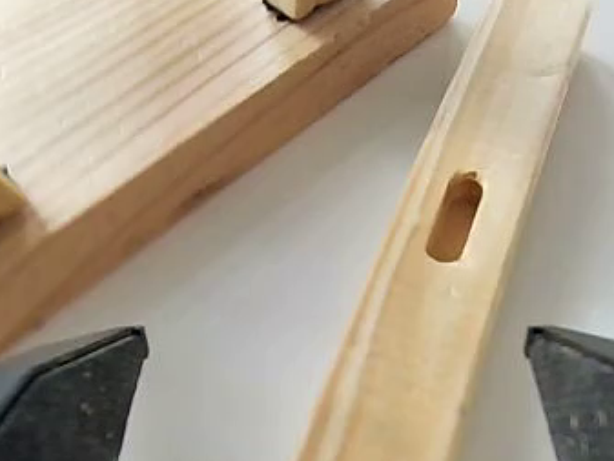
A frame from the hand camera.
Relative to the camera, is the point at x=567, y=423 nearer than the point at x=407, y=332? Yes.
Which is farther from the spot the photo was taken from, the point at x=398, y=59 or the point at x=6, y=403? point at x=398, y=59
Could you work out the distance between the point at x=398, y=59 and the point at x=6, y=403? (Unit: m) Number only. 0.181
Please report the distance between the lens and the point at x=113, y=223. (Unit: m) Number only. 0.159
